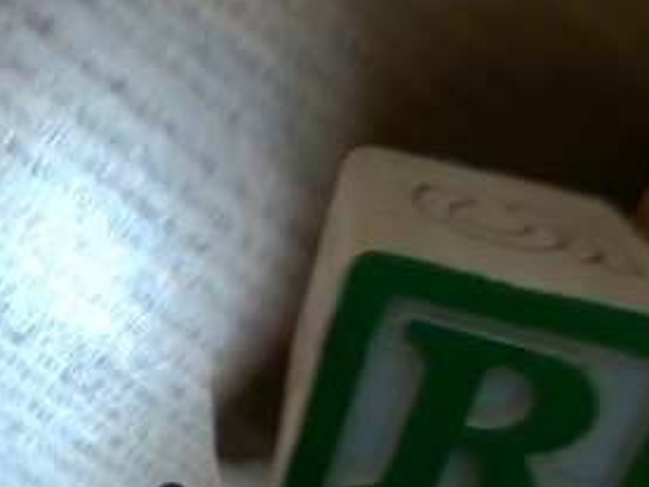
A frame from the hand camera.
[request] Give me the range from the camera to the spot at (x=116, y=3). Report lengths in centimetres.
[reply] 8.1 cm.
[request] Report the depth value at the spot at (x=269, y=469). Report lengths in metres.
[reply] 0.103 m.
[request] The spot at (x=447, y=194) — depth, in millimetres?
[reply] 77 mm.
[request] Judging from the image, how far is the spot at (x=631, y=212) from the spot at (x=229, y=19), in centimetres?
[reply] 4.8 cm.
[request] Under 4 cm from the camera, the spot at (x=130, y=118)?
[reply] No.
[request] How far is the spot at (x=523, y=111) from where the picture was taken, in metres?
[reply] 0.084 m.
